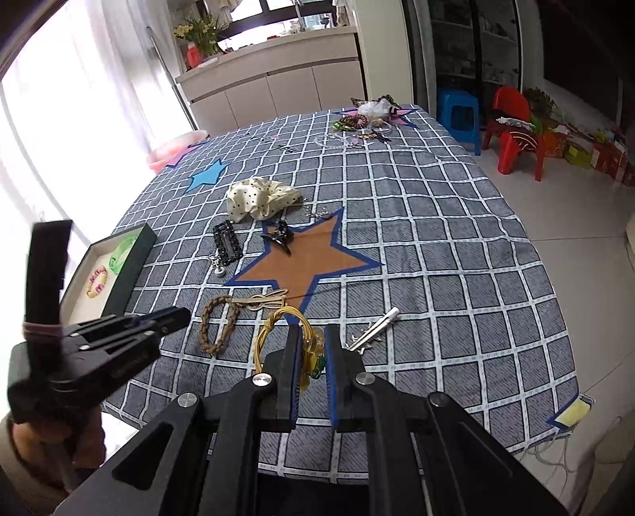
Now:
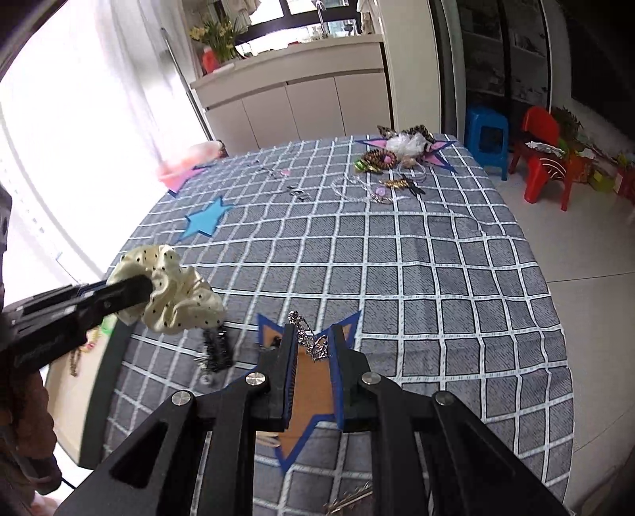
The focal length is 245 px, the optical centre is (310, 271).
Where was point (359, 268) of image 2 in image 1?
[340, 184]
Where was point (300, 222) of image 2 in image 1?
[290, 164]
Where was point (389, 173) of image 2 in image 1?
[361, 130]
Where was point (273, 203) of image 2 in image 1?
[267, 156]
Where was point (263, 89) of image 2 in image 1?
[245, 80]
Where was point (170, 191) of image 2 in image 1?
[168, 166]
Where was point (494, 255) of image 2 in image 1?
[449, 173]
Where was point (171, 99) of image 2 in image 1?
[158, 93]
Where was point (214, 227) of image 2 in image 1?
[217, 178]
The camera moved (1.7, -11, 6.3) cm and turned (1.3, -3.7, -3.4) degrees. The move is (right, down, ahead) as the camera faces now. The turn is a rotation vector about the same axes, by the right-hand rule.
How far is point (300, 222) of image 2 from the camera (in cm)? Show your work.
Match in image 1: (290, 164)
Lens distortion: too large to triangulate
Depth by eye ≈ 34.2 cm
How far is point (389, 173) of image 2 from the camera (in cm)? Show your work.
Match in image 1: (361, 130)
Lens distortion: too large to triangulate
Depth by eye ≈ 38.3 cm
